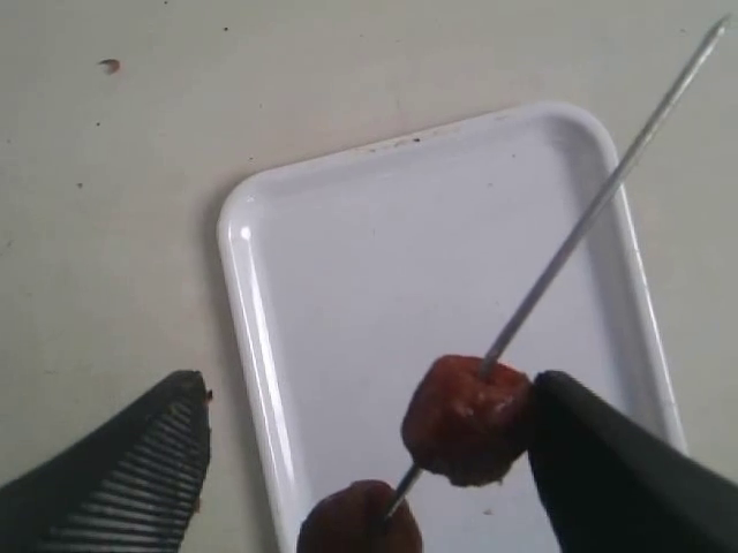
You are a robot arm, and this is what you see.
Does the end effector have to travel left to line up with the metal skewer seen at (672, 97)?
no
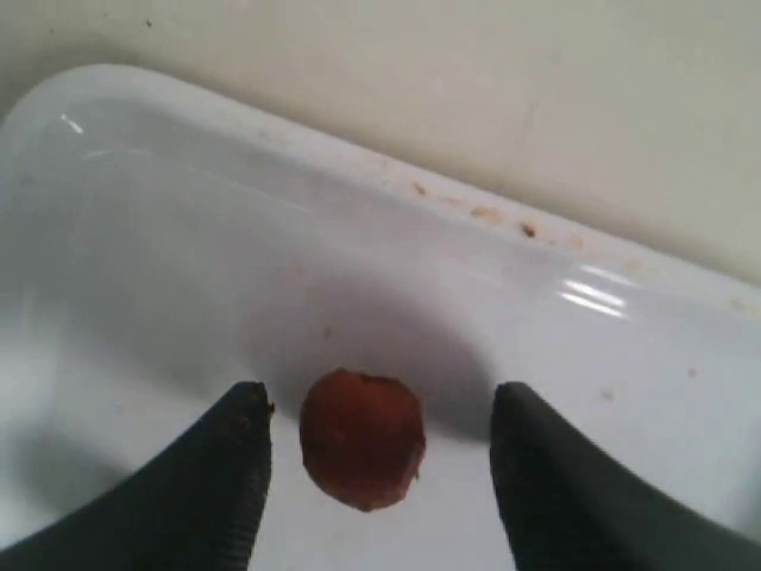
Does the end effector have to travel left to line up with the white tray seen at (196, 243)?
yes
